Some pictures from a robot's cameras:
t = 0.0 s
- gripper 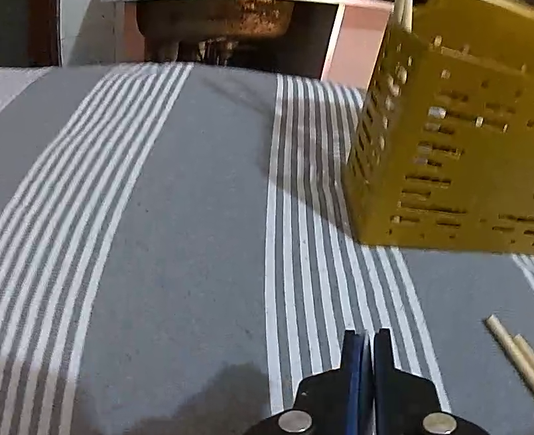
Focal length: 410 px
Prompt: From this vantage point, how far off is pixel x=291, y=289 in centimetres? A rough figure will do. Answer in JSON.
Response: {"answer_cm": 22}

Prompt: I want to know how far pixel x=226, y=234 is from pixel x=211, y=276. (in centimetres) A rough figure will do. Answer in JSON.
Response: {"answer_cm": 3}

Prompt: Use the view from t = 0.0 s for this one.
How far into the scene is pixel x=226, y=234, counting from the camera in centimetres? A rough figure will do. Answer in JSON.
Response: {"answer_cm": 24}

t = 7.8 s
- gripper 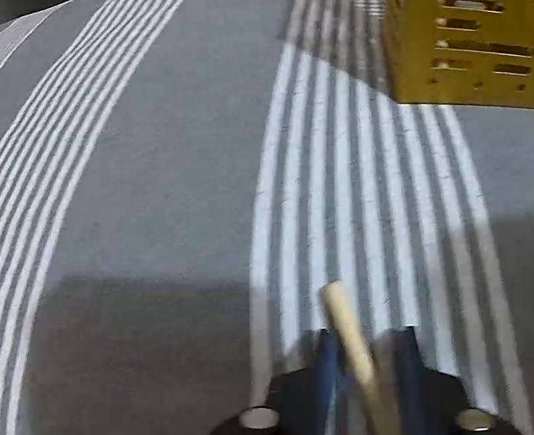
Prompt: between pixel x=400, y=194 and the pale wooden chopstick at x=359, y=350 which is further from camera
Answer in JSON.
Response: {"answer": "pixel x=400, y=194"}

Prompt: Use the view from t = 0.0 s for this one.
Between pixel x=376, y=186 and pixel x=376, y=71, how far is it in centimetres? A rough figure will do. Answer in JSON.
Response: {"answer_cm": 8}

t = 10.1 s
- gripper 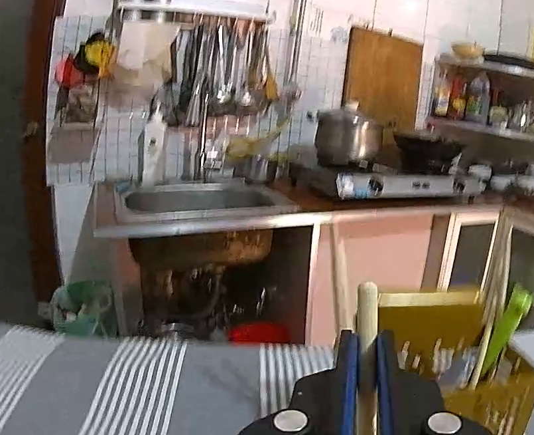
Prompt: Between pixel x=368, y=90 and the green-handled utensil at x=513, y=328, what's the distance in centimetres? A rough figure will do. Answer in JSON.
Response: {"answer_cm": 163}

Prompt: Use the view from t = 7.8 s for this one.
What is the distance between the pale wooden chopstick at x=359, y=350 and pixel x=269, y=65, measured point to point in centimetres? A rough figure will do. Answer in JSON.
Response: {"answer_cm": 16}

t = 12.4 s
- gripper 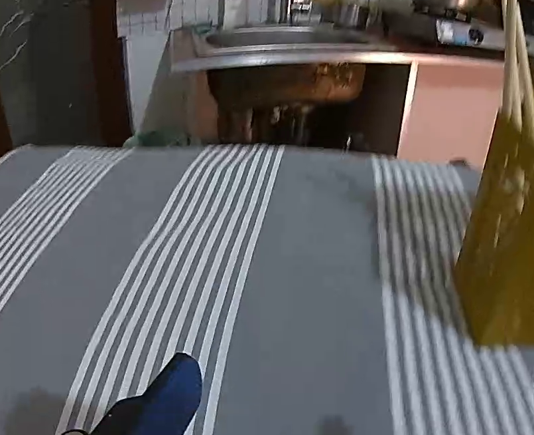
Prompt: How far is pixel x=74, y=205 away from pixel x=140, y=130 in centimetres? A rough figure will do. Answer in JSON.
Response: {"answer_cm": 122}

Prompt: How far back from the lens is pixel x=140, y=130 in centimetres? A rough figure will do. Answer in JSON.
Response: {"answer_cm": 149}

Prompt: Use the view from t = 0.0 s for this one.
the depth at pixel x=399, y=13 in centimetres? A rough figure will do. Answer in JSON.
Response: {"answer_cm": 22}

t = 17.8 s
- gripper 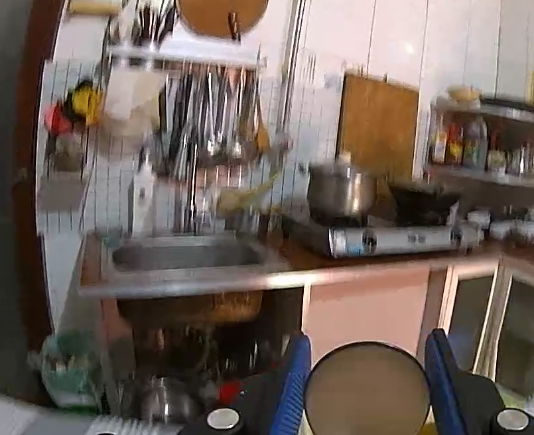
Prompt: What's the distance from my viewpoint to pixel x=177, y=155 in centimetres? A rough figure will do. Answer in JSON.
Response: {"answer_cm": 141}

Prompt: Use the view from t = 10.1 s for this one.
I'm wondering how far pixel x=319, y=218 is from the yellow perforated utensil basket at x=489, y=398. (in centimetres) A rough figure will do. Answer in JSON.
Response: {"answer_cm": 93}

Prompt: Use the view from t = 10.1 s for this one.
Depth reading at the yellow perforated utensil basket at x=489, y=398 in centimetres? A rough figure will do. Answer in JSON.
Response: {"answer_cm": 23}

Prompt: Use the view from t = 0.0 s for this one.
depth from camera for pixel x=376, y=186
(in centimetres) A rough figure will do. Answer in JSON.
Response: {"answer_cm": 23}

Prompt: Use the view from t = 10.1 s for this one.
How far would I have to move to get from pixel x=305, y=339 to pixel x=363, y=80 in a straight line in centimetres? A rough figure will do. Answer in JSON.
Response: {"answer_cm": 114}

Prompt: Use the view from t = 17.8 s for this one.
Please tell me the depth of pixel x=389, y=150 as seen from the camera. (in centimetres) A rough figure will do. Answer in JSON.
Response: {"answer_cm": 182}

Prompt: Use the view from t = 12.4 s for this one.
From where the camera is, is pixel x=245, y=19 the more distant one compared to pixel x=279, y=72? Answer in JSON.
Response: {"answer": true}

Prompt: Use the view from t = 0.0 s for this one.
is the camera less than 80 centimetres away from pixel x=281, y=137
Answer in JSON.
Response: {"answer": true}

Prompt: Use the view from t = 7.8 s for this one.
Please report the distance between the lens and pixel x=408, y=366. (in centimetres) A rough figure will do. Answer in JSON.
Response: {"answer_cm": 9}

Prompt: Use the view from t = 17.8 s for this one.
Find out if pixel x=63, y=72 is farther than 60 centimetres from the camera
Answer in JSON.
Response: {"answer": true}

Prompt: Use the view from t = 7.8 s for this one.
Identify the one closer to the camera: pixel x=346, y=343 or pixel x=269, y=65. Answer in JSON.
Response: {"answer": "pixel x=346, y=343"}

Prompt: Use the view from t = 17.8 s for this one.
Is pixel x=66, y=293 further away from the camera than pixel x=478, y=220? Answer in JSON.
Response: {"answer": false}

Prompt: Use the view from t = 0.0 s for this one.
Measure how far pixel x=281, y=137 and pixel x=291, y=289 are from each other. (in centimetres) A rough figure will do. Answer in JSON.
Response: {"answer_cm": 15}

